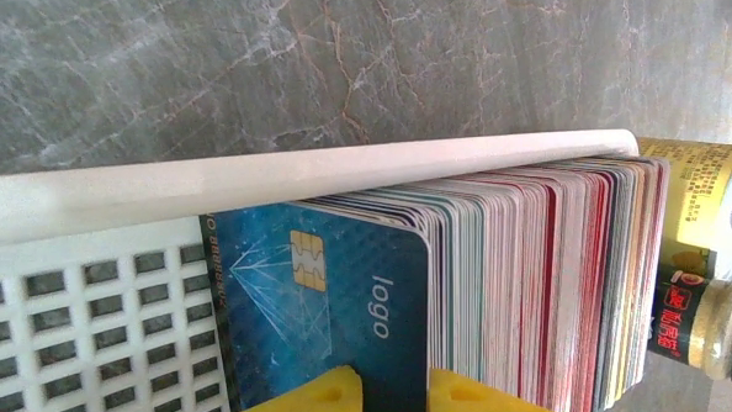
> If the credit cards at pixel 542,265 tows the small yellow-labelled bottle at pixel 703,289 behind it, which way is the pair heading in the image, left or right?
left
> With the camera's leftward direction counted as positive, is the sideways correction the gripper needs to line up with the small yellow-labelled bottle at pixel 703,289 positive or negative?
negative
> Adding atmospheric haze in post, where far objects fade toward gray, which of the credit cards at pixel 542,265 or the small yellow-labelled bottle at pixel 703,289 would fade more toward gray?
the small yellow-labelled bottle
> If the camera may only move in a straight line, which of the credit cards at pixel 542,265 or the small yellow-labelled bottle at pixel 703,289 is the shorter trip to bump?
the credit cards
